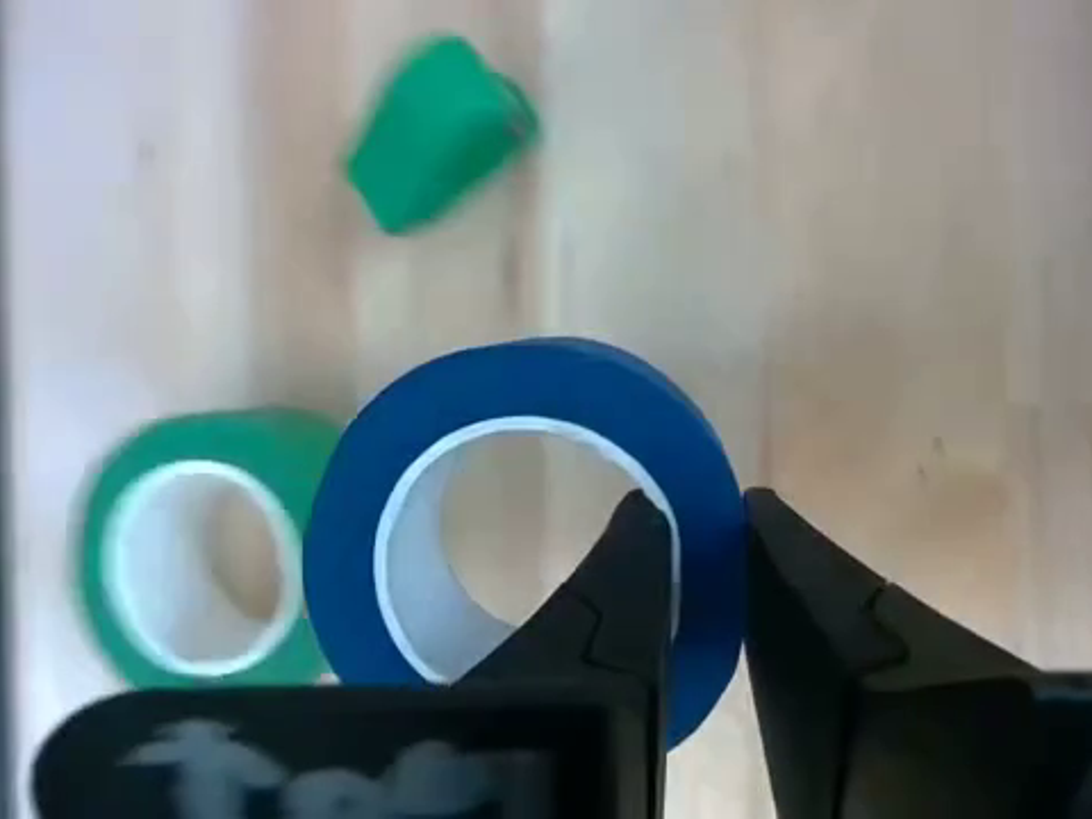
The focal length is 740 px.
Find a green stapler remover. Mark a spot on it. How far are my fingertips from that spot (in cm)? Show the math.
Where the fingertips would meet: at (717, 537), depth ≈ 10.9 cm
Green stapler remover: at (442, 133), depth ≈ 13.5 cm
Ahead = object depth − fingertip depth = 13.5 − 10.9 = 2.6 cm
Right of the fingertips ≈ -4.8 cm
Down from the fingertips ≈ -7.0 cm
Total distance = √(ahead² + right² + down²) = √(2.6² + (-4.8)² + (-7.0)²) = 8.9 cm
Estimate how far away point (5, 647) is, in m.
0.185
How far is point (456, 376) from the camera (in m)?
0.101
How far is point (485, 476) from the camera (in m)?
0.159
